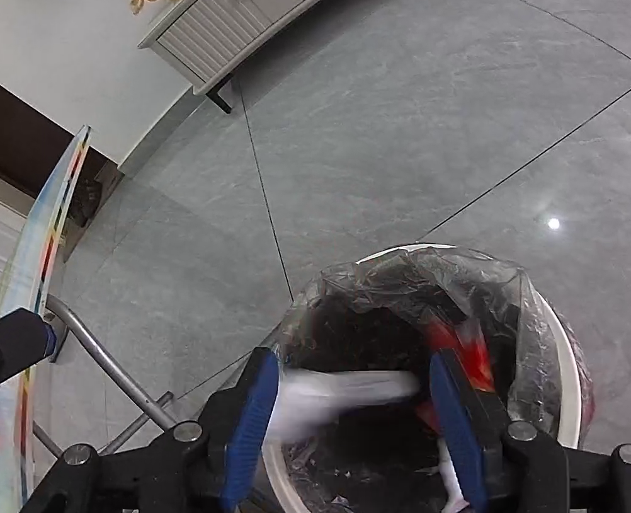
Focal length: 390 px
How far apart, point to point, are point (203, 97) and point (502, 247), in mm? Reply in plain English. Measured point to point, point (203, 97) and point (502, 247) are 1359 mm apart.
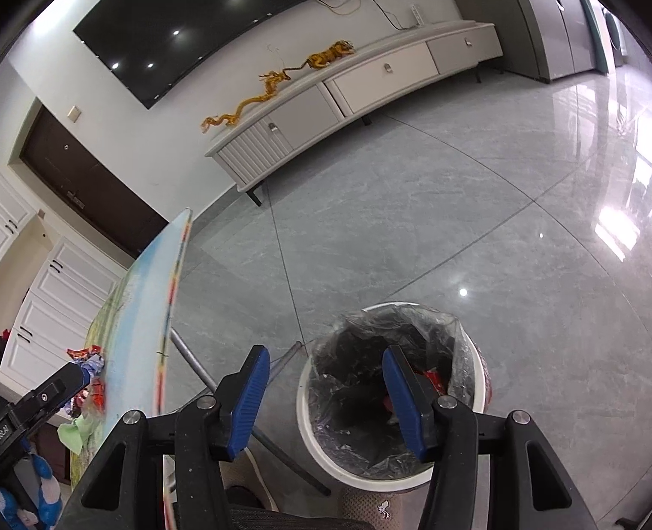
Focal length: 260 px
How far apart, point to point, are point (275, 402) and point (171, 130), in mm? Reply in plain English. Measured point to point, point (275, 402) and point (171, 130) are 1447 mm apart.
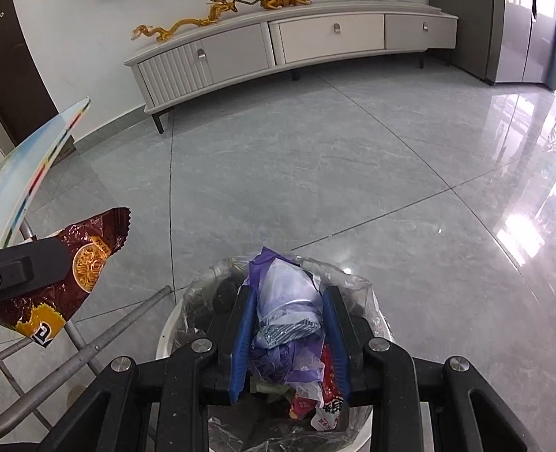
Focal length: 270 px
How far apart, point to point, are point (394, 88) and point (390, 20), in mm? Reply in plain English. Measured point to point, point (394, 88) and point (390, 20) are 403 mm apart.
